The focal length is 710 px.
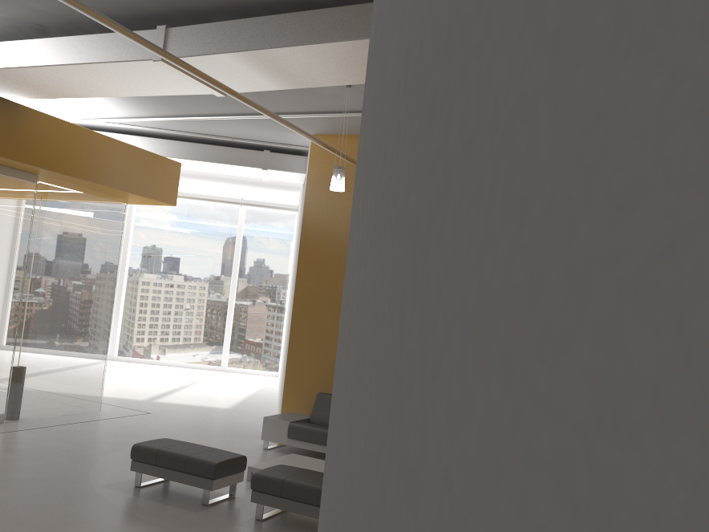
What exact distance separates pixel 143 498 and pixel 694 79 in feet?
22.7

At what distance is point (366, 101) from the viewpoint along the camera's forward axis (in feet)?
8.06

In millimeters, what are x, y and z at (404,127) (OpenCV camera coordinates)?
(106, -295, 1510)

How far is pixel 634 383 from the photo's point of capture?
450 mm

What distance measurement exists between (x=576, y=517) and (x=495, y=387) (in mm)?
217

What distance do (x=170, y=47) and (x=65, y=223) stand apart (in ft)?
14.7

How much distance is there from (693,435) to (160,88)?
754 centimetres

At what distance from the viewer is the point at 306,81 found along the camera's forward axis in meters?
6.68

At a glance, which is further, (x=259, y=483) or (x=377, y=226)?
(x=259, y=483)

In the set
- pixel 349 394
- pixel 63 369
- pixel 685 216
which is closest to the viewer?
pixel 685 216

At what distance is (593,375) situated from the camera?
0.51m

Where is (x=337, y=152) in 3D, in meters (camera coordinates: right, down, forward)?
(-0.21, -1.35, 8.44)

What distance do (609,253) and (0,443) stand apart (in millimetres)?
8893

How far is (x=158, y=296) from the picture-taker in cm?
1823

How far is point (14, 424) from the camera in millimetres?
9118

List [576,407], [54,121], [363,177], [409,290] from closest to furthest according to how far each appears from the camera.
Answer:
[576,407] → [409,290] → [363,177] → [54,121]

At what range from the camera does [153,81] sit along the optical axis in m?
7.10

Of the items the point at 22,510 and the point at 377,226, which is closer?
the point at 377,226

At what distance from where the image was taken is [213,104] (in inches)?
376

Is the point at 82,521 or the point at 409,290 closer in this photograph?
the point at 409,290

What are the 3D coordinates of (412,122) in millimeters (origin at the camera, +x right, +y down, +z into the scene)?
(115, -285, 1411)

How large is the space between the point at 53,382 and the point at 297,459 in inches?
155

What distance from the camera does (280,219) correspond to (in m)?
18.7
